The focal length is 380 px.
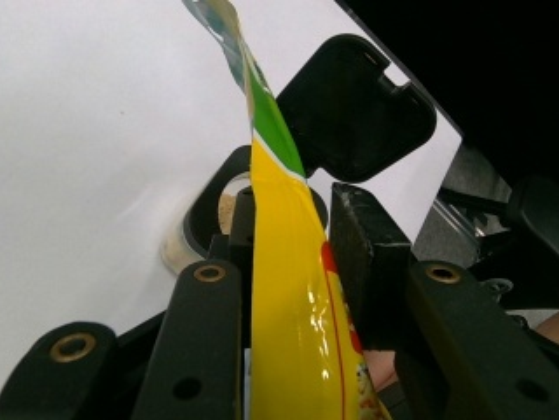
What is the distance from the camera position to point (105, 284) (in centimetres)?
24.1

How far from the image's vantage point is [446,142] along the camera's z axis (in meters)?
0.453

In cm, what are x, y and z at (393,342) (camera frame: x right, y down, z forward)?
(2.5, 2.9, 8.5)

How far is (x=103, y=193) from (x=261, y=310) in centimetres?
21.5

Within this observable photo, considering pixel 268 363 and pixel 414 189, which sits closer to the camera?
pixel 268 363

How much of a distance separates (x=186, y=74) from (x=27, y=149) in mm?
136

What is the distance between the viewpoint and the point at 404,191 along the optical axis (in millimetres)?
397

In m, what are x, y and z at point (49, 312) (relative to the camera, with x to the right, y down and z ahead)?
(-0.138, 0.062, 0.221)

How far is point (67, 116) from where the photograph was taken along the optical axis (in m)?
0.258

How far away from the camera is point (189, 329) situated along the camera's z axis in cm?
6.1

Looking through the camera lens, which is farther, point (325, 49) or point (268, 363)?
point (325, 49)

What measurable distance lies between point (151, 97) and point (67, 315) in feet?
0.557

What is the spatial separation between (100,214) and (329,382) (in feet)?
0.733

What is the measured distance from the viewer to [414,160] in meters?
0.418

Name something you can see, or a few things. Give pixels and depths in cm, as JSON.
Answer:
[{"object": "raised black lid", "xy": [357, 109], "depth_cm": 20.2}, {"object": "small open jar", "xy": [201, 223], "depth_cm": 20.2}, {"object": "bag", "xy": [285, 289], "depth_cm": 8.3}]

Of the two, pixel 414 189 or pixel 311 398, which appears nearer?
pixel 311 398

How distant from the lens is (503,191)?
5.230 feet

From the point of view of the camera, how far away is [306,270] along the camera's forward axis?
0.087m
